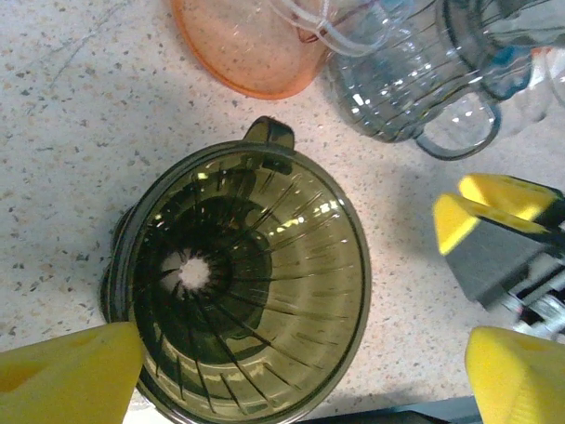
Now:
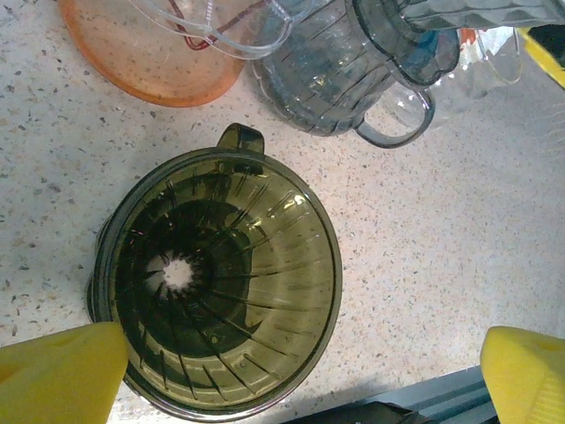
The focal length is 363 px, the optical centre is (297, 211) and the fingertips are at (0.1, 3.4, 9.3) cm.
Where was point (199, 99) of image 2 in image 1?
[276, 94]
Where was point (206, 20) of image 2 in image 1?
[321, 15]
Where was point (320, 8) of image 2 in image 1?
[412, 15]
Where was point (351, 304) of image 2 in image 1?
[395, 310]
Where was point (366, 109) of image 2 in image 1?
[430, 120]
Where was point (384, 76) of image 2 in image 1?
[458, 88]
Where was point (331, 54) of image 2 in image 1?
[411, 62]
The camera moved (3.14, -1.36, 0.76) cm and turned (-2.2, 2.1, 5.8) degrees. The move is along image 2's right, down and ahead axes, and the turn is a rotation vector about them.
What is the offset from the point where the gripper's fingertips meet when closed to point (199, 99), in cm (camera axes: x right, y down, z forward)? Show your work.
In image 1: (276, 94)
Lens distortion: small
Without the rotation = (276, 94) rotated by (2.2, -2.1, -5.8) degrees = (250, 81)
Disparity in x = 250 - 199 = 51 px
Pixels from centre = 250 - 297 = -47 px
Depth = (focal length * move right - pixels from centre * move ahead) / disparity = (363 * 3.14 - (-47) * 0.76) / 51 = (1139.82 - (-35.72)) / 51 = 1175.54 / 51 = 23.0 cm
Right of the camera = (x - centre x) * depth / focal length = (199 - 297) * 23.0 / 363 = -6.2 cm
Down from the camera = (y - centre y) * depth / focal length = (99 - 211) * 23.0 / 363 = -7.1 cm
Offset = (right, down, depth) - fingertips = (-6.2, -7.1, 23.0) - (0.1, 3.4, 9.3) = (-6.3, -10.5, 13.7) cm
Between the fingers? no
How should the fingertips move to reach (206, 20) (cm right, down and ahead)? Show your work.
In image 1: (321, 15)
Lens distortion: small
Without the rotation = (321, 15) rotated by (2.2, -2.1, -5.8) degrees = (287, -4)
Disparity in x = 287 - 206 = 81 px
Pixels from centre = 287 - 297 = -10 px
Depth = (focal length * move right - pixels from centre * move ahead) / disparity = (363 * 3.14 - (-10) * 0.76) / 81 = (1139.82 - (-7.6)) / 81 = 1147.42 / 81 = 14.2 cm
Right of the camera = (x - centre x) * depth / focal length = (206 - 297) * 14.2 / 363 = -3.6 cm
Down from the camera = (y - centre y) * depth / focal length = (20 - 211) * 14.2 / 363 = -7.5 cm
Offset = (right, down, depth) - fingertips = (-3.6, -7.5, 14.2) - (0.1, 3.4, 9.3) = (-3.7, -10.9, 4.9) cm
Between the fingers? no
